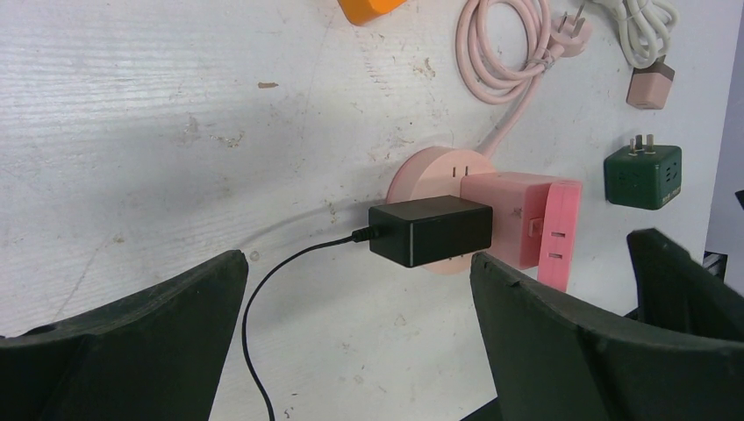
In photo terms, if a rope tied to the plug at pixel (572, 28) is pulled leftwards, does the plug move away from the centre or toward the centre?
toward the centre
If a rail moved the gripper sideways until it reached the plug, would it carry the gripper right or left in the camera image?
right
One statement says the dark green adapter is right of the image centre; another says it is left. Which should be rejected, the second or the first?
the second
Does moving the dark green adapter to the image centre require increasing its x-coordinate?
no
